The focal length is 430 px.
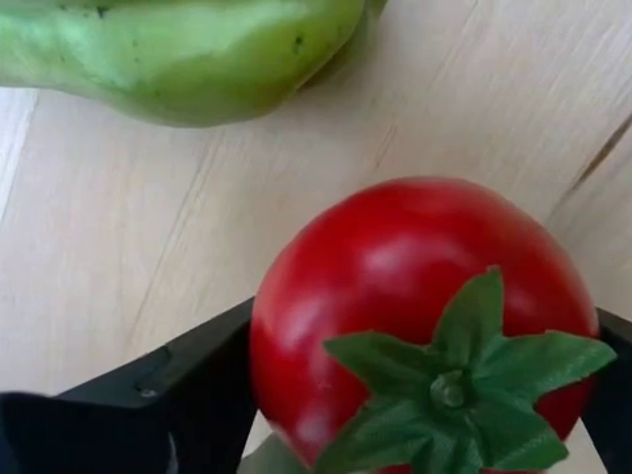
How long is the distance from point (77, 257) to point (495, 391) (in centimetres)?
12.4

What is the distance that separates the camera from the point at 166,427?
0.066 m

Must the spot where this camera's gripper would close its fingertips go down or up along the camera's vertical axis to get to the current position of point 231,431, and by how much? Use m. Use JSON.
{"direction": "down", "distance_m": 0.018}

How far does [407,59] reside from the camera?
0.107 m

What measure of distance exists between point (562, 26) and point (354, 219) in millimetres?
77

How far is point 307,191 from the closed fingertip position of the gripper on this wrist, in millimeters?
43

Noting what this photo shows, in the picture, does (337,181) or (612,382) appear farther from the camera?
(337,181)

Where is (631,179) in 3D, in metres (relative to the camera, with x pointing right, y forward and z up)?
(0.086, 0.108, 0.016)

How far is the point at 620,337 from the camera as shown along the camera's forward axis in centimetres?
7.2

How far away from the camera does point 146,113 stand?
77 mm

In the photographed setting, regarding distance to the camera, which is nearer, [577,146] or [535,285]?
[535,285]

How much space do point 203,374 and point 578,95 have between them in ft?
0.359

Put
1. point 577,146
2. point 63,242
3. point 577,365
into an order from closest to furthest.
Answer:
point 577,365
point 577,146
point 63,242

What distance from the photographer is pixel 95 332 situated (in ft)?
0.470

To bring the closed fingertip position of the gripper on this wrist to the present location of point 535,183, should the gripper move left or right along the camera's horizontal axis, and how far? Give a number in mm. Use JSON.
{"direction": "right", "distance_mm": 38}

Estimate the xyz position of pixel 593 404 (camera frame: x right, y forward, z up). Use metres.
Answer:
(0.053, 0.075, -0.032)

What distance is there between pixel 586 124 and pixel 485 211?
5.8cm

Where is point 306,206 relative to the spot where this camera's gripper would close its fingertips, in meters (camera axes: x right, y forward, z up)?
(-0.024, 0.014, 0.029)

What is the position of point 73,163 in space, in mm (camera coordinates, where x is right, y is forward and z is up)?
(-67, 127, 20)

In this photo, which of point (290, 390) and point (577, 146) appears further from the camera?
point (577, 146)

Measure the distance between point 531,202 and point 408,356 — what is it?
0.072m

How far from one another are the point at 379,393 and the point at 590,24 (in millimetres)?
102

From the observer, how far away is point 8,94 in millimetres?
123

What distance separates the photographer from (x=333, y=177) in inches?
4.64

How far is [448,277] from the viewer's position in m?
0.067

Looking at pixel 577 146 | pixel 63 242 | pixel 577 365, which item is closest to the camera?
pixel 577 365

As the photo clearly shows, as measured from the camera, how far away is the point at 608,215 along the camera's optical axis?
0.365 ft
